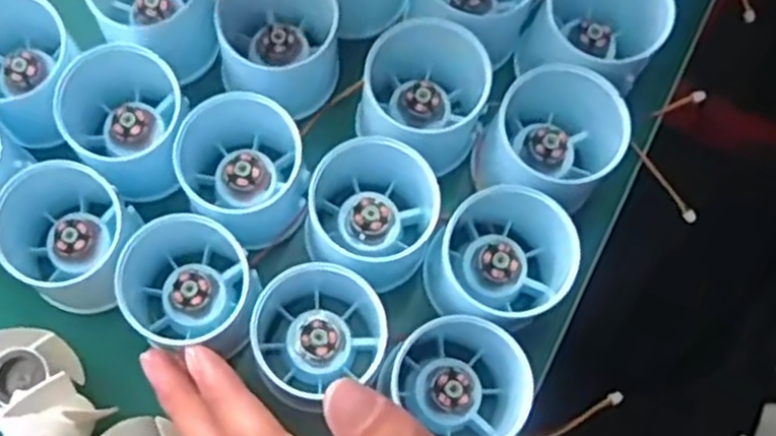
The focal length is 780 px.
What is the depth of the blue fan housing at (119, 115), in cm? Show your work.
Edge pixels: (128, 45), (128, 203)
Physical size ≈ 6.9 cm
Apparent size = 203 - 45 = 158 px
Depth = focal length · physical size / apparent size = 780 · 6.9 / 158 = 34.1 cm
